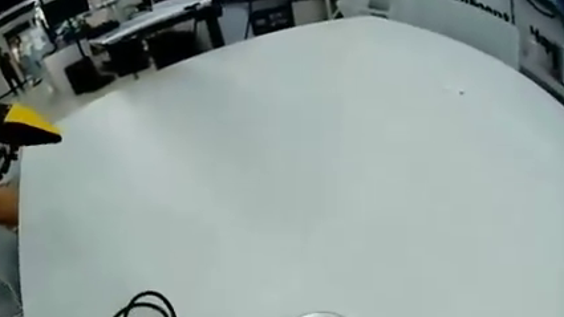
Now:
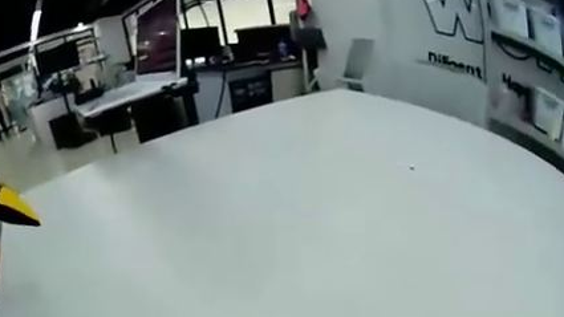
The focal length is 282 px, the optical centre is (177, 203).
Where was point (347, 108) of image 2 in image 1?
[375, 33]
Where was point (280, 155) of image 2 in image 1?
[318, 72]
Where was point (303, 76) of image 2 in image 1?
[325, 6]
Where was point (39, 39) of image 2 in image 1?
out of view
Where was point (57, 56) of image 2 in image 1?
[65, 5]
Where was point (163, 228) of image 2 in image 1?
[200, 145]
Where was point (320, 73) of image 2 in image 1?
[343, 4]
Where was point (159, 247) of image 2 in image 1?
[197, 165]
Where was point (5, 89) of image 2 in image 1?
[15, 46]
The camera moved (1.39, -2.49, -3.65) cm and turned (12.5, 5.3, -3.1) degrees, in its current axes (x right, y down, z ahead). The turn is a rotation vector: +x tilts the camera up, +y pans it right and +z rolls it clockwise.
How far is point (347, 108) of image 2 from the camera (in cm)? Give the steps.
Same point in image 1: (375, 33)
Lens distortion: too large to triangulate
Estimated depth ≈ 63.1 cm
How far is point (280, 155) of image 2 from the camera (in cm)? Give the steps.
Same point in image 1: (318, 72)
Lens distortion: too large to triangulate
Estimated depth ≈ 43.5 cm
